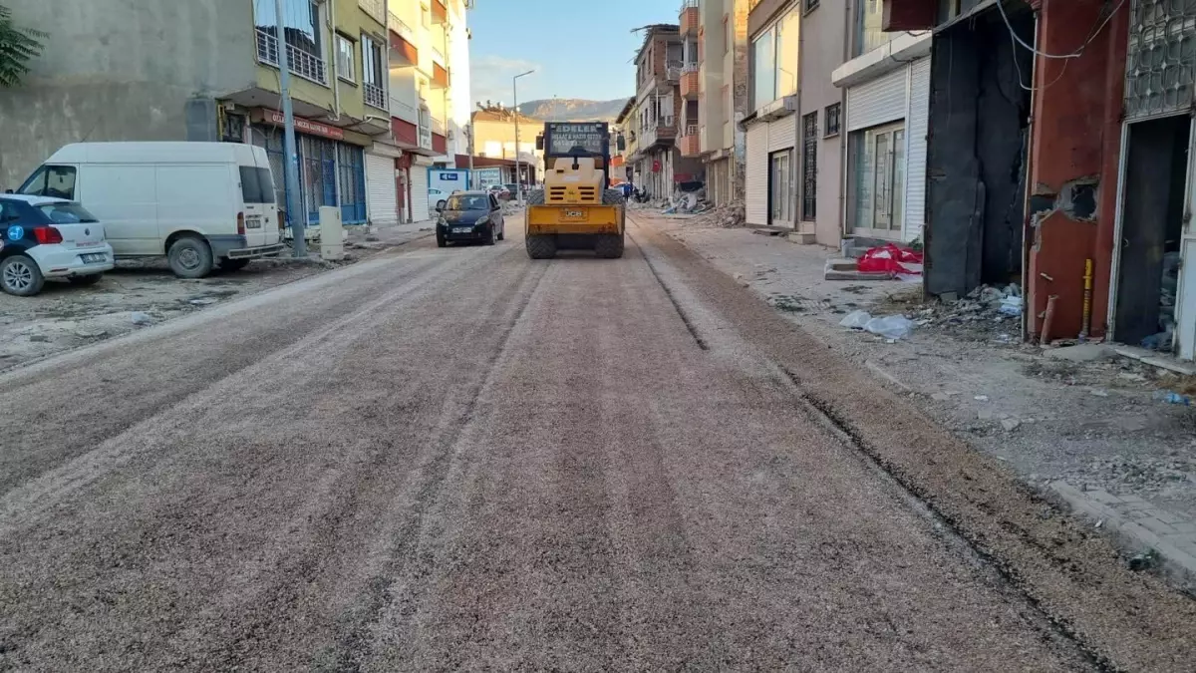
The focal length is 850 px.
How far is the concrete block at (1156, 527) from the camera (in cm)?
402.7
